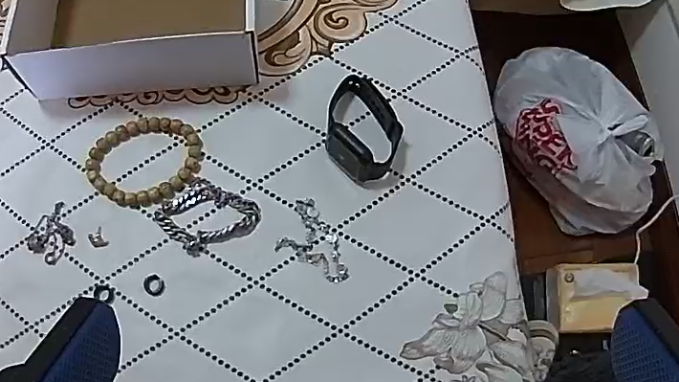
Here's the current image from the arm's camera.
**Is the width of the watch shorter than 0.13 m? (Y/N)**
Y

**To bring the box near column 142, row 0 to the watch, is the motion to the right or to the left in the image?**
right

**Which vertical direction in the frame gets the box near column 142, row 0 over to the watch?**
down

